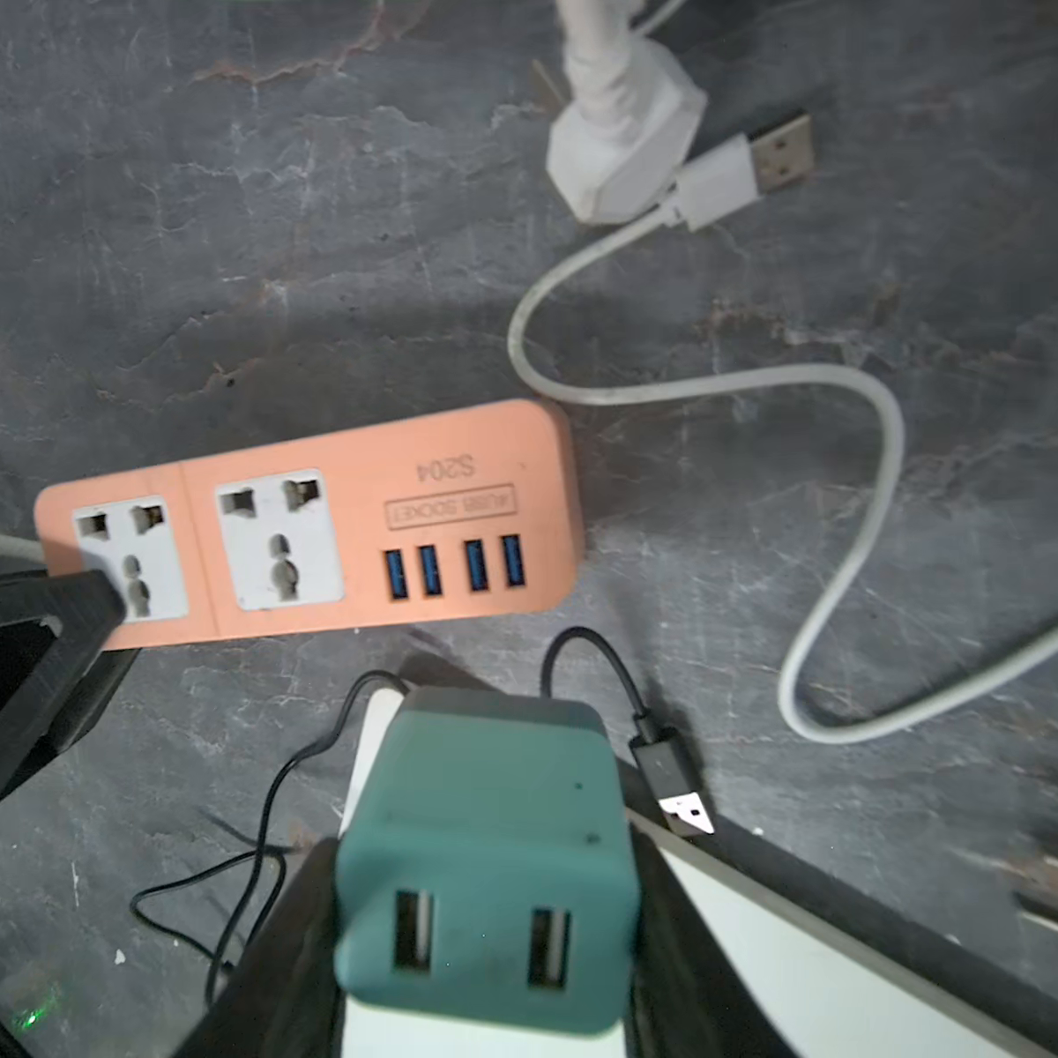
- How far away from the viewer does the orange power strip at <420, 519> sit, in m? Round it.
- 0.15 meters.
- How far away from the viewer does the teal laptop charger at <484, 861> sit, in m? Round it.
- 0.08 meters.
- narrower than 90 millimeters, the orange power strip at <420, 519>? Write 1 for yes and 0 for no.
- 1
